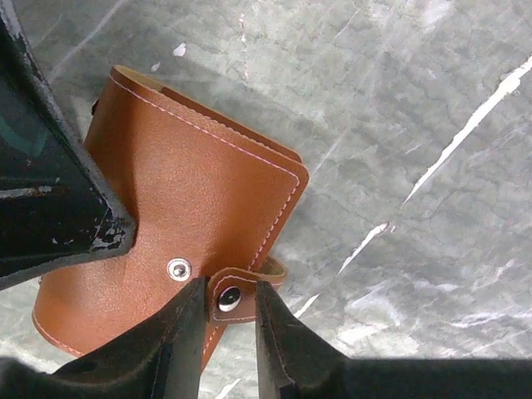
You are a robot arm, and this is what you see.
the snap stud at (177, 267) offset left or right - 1.8cm to the left
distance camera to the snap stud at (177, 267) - 15.0cm
